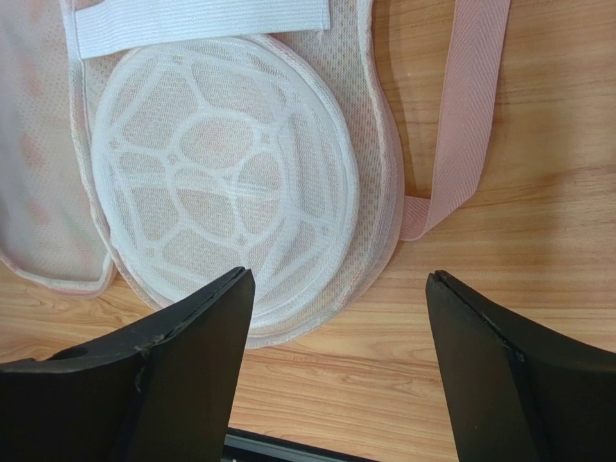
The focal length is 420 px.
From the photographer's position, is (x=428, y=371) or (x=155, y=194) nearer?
(x=428, y=371)

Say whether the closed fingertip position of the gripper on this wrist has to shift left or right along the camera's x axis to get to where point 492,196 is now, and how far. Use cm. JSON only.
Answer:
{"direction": "right", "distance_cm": 6.7}

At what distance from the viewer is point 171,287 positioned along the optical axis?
9.26 inches

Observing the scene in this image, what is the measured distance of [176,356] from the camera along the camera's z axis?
87 mm

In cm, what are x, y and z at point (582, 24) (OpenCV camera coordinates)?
(9.8, -7.4, 13.9)

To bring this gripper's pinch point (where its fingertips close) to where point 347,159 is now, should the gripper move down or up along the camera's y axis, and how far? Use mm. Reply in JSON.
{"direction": "up", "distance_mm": 47}

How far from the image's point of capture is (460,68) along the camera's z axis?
0.160 m

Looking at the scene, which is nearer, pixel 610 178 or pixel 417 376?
pixel 610 178

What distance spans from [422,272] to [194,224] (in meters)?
0.127

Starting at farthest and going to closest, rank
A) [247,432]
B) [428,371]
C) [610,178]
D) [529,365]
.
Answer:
1. [247,432]
2. [428,371]
3. [610,178]
4. [529,365]

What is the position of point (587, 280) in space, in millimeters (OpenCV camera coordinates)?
(116, 21, 162)

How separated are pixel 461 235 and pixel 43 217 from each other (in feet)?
0.948

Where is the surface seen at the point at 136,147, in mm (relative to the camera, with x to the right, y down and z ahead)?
(-90, -44, 226)

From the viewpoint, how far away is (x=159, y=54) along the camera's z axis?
0.643 feet

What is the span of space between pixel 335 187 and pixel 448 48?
0.074m

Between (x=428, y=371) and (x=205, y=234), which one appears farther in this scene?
(x=205, y=234)

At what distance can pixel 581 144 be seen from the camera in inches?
5.88

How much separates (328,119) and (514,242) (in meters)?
0.095

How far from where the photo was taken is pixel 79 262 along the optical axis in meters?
0.307

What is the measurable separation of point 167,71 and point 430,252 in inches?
5.95

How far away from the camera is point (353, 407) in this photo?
235mm

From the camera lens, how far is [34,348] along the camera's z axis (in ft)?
1.220

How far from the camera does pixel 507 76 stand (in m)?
0.155

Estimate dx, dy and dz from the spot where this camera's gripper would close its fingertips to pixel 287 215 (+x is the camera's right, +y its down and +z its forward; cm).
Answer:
(-2.1, -2.5, 6.4)

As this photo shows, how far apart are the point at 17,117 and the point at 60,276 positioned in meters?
0.115

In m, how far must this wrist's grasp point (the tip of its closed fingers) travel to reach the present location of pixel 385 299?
0.066

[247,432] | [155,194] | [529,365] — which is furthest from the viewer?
[247,432]
